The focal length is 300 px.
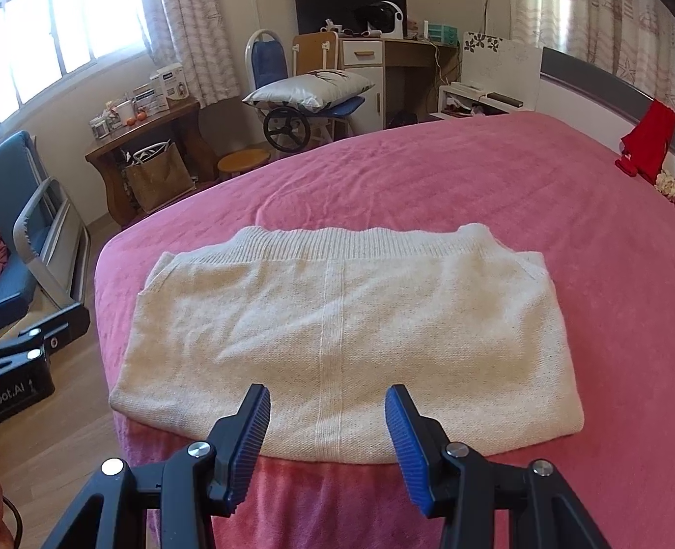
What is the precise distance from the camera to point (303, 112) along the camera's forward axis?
95.7 centimetres

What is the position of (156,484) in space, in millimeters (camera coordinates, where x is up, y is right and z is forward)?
(-56, -49, 55)

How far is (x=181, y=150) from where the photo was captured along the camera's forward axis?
3.597 ft

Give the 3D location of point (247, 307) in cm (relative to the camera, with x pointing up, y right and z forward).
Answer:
(-3.0, -8.4, 27.1)

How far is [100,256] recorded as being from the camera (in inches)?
18.55

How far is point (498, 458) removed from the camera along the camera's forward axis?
6.65 inches

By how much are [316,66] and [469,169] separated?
1.16 meters

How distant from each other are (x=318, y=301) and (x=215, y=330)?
0.329ft

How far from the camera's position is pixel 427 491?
62 mm

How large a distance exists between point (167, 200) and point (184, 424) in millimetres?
1216

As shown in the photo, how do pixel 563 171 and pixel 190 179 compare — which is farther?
pixel 190 179

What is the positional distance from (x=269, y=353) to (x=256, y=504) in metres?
0.12

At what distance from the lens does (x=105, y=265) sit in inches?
17.41

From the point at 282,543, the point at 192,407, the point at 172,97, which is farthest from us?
the point at 172,97

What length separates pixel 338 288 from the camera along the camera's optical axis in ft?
0.89

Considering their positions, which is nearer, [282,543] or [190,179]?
[282,543]

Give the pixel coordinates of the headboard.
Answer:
[592, 82]

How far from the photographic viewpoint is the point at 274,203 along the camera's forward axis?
48.5 cm
